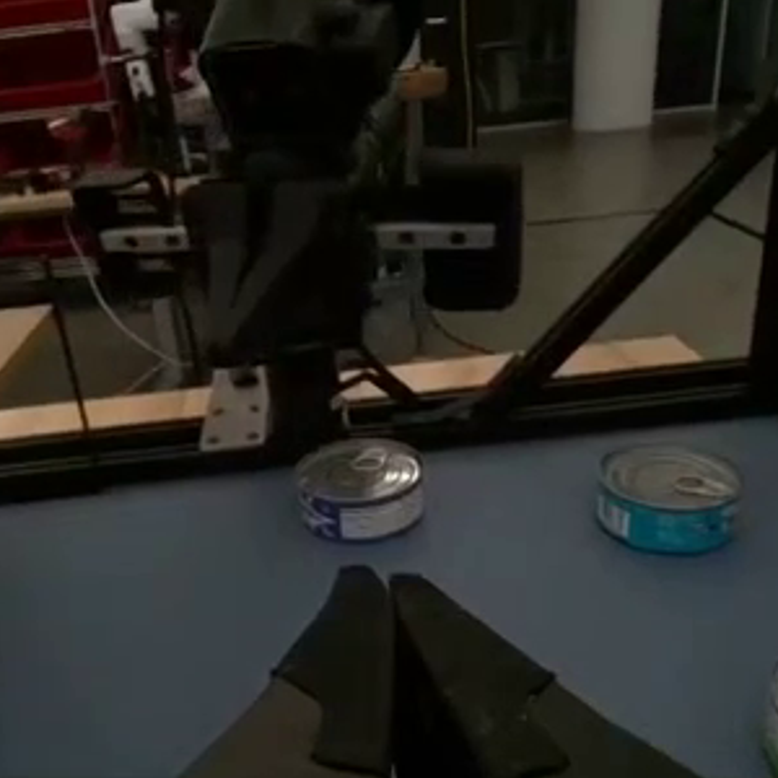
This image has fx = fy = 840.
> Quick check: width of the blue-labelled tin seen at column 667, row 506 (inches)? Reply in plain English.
I'd put it at 3.0 in.
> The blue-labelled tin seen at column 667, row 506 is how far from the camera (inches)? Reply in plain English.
Maybe 19.2 in.
